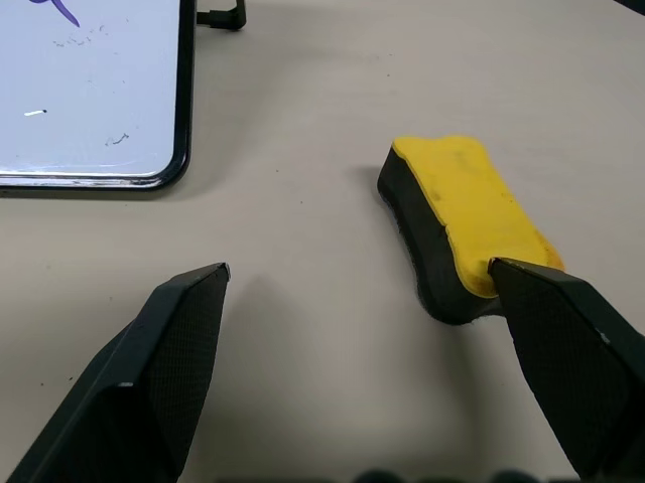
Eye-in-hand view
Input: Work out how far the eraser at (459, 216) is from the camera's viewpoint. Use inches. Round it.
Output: 4 in
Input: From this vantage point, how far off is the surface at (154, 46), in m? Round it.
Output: 0.14 m
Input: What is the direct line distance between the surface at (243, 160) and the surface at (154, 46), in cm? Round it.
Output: 5 cm
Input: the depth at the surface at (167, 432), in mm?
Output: 66 mm
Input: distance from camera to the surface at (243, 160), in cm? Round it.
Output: 15 cm
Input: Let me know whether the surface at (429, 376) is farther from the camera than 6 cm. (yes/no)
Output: Yes
